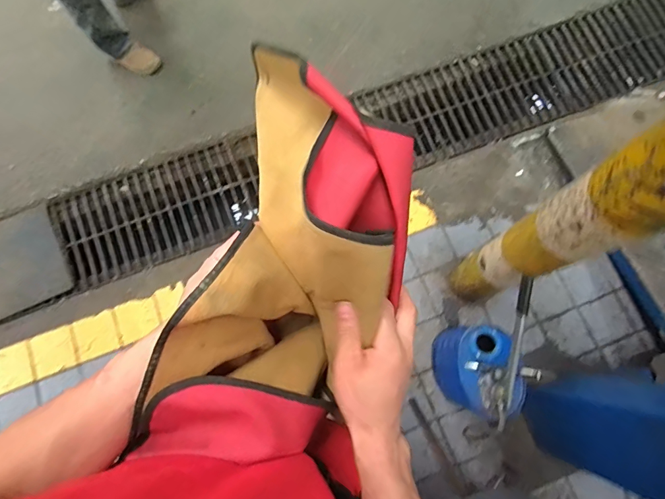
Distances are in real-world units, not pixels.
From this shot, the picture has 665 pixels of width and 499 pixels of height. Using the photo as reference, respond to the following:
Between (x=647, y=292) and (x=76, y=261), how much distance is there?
210.4 cm

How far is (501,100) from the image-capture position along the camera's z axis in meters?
1.72

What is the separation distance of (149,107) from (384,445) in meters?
1.87

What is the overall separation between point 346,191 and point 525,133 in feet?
5.04

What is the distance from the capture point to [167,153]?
5.885 feet

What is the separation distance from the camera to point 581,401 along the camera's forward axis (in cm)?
130.2

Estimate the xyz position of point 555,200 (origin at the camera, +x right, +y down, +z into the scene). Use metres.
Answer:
(0.420, -0.092, 0.782)

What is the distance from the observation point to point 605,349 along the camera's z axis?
4.724 ft

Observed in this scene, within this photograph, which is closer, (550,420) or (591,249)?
(591,249)

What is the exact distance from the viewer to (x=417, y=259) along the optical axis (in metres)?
1.52

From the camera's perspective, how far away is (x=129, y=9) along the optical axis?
1.99m

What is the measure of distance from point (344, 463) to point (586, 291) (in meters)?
1.32

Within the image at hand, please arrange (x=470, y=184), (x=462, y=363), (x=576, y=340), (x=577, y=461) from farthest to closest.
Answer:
(x=470, y=184) → (x=576, y=340) → (x=577, y=461) → (x=462, y=363)

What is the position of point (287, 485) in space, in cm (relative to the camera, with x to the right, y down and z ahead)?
(-4.0, 20.9, 36.8)

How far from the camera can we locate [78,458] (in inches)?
14.64

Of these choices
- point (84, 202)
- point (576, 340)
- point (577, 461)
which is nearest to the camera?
point (577, 461)

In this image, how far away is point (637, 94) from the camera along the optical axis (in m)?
1.62

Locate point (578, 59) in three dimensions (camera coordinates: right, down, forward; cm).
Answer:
(100.6, -77.9, 169.7)

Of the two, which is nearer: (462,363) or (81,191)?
(462,363)

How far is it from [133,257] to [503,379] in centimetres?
143.9

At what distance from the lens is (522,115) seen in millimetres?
1701

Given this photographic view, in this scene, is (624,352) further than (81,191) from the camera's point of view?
No

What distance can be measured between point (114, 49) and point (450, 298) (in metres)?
1.76
